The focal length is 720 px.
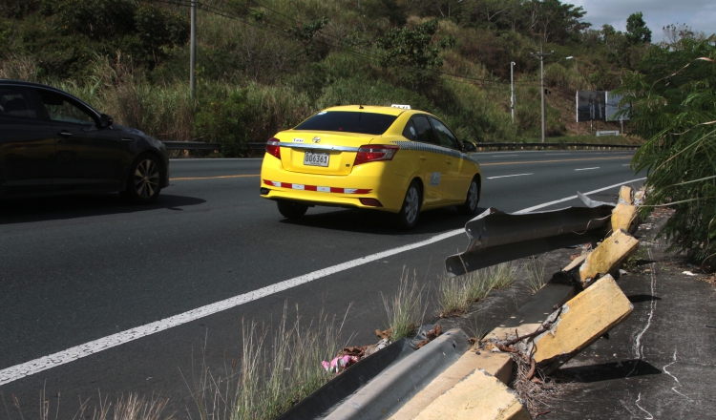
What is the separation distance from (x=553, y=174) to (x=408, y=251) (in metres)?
15.4

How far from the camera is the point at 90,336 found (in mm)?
4797

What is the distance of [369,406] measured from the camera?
122 inches

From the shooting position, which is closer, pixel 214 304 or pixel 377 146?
pixel 214 304

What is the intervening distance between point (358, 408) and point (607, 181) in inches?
776

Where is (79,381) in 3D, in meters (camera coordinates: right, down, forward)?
(-1.56, 0.96, 4.03)

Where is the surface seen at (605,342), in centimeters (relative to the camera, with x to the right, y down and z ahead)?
(168, 90, 488)

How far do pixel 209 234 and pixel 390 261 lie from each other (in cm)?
236

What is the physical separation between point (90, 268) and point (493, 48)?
77.1 metres

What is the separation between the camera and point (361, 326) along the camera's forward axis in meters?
5.34

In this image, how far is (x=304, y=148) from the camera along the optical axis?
9.27 meters

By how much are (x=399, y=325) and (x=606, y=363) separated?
1.34 metres

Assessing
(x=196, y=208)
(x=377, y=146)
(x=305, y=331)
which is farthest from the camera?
(x=196, y=208)

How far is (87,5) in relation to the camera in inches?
1539

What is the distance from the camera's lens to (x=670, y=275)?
22.9 feet

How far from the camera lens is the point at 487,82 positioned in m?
71.7

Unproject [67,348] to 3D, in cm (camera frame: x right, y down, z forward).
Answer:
(-184, 88, 455)

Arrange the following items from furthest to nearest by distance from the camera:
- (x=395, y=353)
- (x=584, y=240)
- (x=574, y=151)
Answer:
1. (x=574, y=151)
2. (x=584, y=240)
3. (x=395, y=353)

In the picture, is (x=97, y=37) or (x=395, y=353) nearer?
(x=395, y=353)

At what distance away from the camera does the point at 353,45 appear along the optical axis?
182 feet

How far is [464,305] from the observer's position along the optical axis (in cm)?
567

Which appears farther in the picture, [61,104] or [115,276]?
[61,104]

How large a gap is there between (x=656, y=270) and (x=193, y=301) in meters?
4.55
